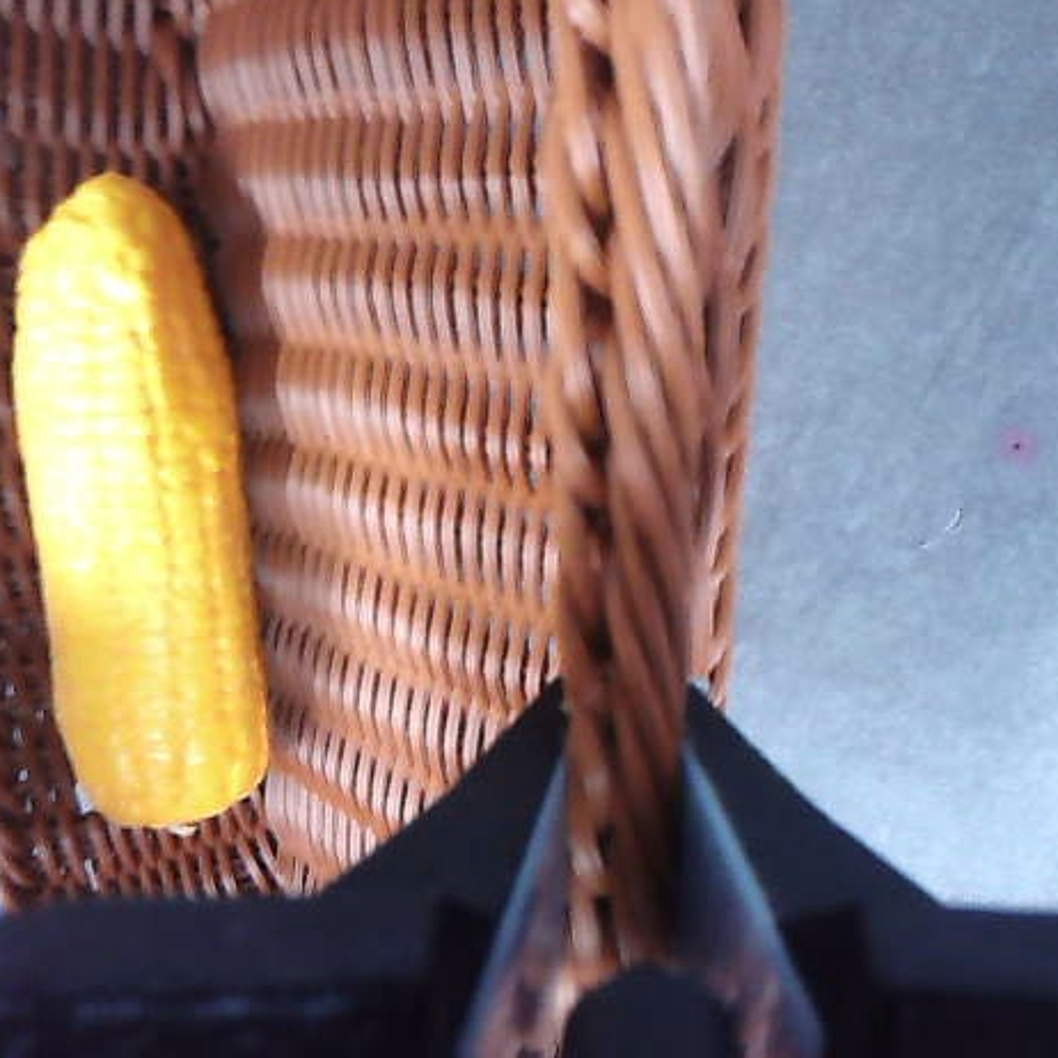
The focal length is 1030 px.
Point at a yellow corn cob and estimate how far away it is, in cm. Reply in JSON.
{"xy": [124, 395], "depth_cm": 20.9}
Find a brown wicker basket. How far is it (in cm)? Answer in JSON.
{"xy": [470, 182], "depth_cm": 18.2}
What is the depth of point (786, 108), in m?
0.298
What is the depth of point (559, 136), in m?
0.102
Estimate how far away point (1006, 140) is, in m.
0.291
